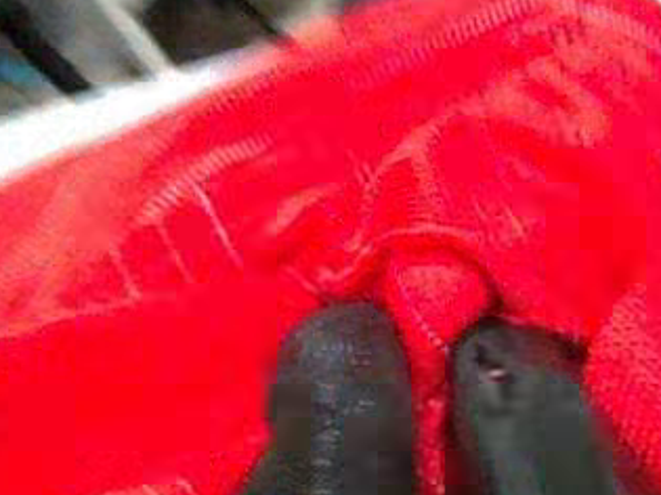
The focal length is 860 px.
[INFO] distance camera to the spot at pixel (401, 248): 0.10m.
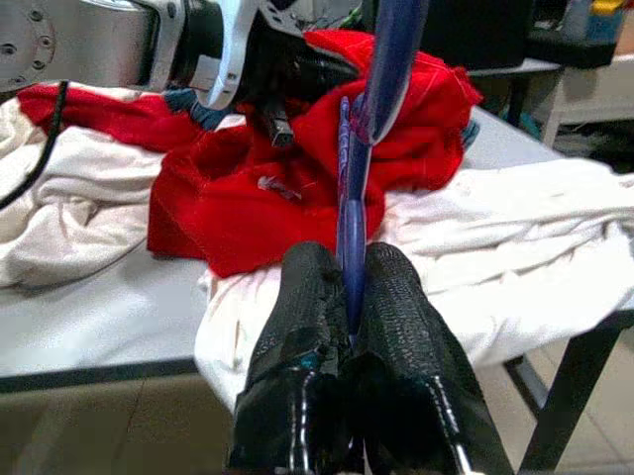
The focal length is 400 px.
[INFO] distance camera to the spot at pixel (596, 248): 0.30m.
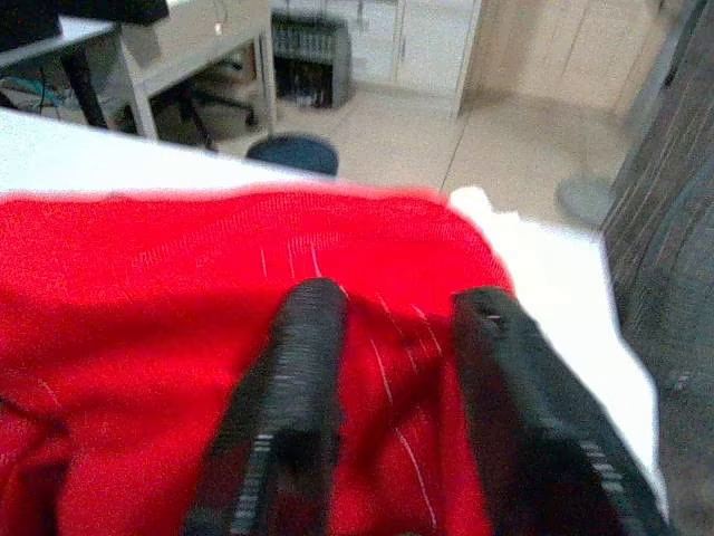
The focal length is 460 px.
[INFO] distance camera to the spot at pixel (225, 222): 0.12m.
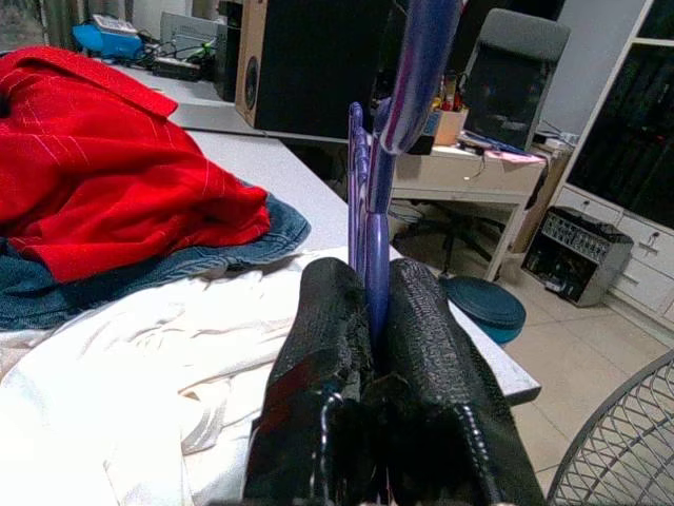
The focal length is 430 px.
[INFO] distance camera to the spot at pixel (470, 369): 0.06m.
